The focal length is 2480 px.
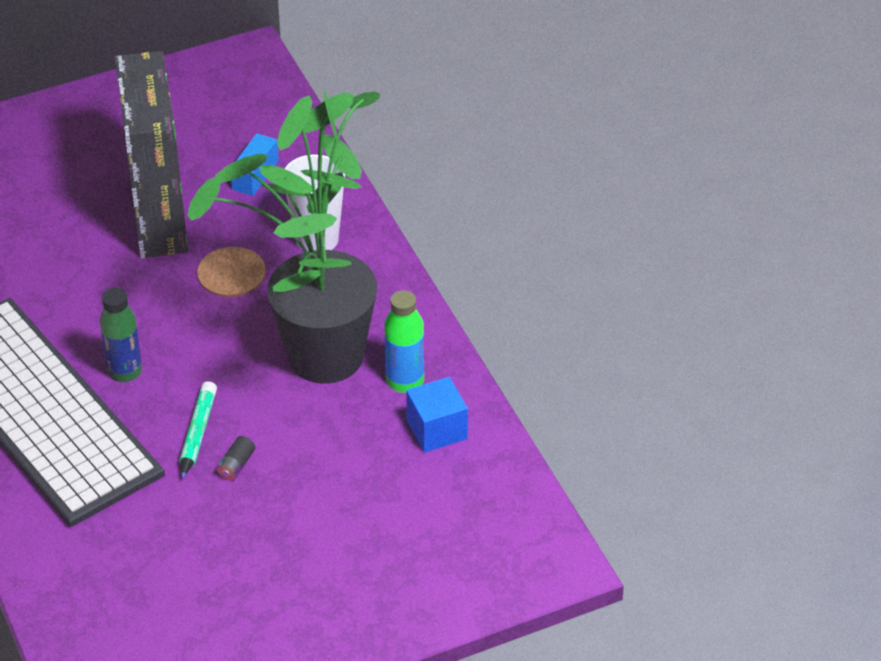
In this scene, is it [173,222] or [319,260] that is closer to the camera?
[319,260]

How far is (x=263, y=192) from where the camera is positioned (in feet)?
10.71

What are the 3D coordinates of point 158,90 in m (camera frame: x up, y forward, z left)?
(0.298, 3.083, 0.351)

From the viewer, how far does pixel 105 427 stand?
2958 millimetres

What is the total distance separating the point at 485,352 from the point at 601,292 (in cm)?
23.2

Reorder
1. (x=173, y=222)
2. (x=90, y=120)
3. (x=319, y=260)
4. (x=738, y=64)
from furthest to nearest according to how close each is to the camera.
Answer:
(x=738, y=64), (x=90, y=120), (x=173, y=222), (x=319, y=260)

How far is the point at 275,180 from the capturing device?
278.6 cm

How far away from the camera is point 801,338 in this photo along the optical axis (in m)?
3.95

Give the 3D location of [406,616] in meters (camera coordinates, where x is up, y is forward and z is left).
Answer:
(-0.321, 2.784, 0.038)

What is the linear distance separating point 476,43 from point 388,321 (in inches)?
62.63

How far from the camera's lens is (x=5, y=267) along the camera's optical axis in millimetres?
3170

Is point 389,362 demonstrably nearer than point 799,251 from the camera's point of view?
Yes

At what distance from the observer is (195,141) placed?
333.4 centimetres

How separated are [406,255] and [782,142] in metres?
1.28

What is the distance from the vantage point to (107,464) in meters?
2.92

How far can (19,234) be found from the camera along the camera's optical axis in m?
3.21

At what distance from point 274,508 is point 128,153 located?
1.610 ft
